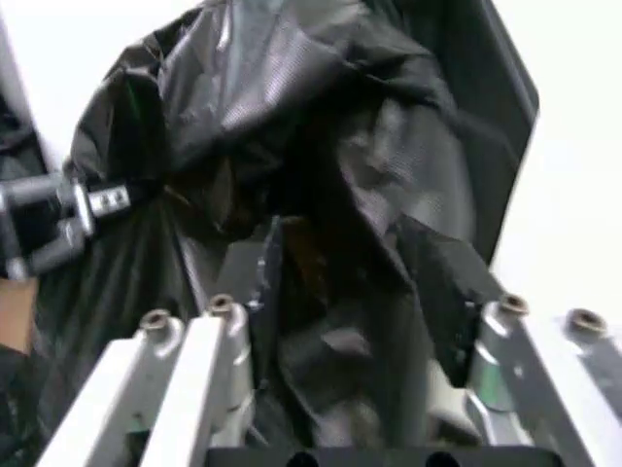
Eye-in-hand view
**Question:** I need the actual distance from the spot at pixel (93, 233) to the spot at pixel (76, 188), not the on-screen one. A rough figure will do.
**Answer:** 3 centimetres

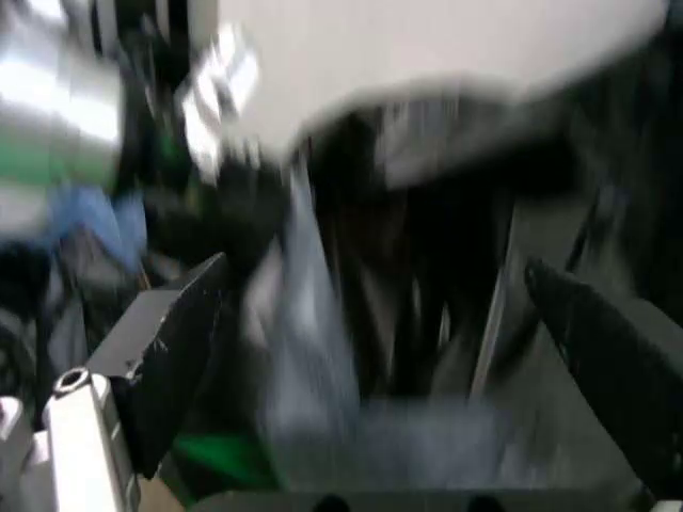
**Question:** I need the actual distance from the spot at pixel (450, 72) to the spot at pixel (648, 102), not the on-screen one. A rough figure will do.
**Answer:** 21 centimetres

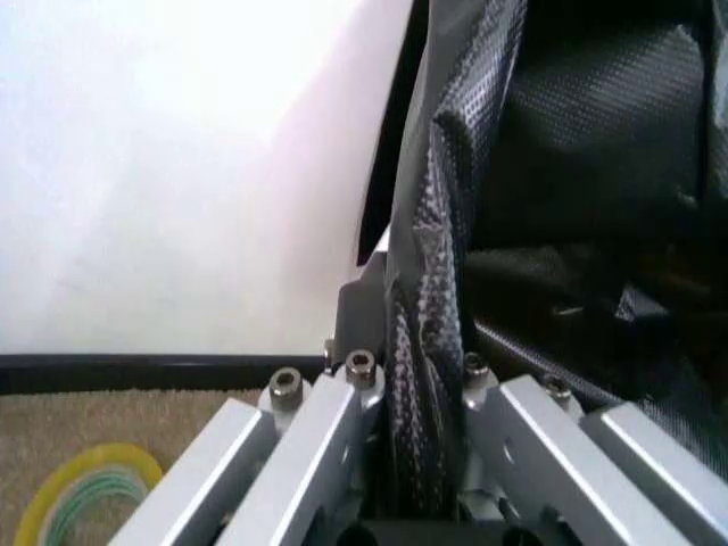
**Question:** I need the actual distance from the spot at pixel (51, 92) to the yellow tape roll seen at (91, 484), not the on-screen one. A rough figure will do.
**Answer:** 28 centimetres

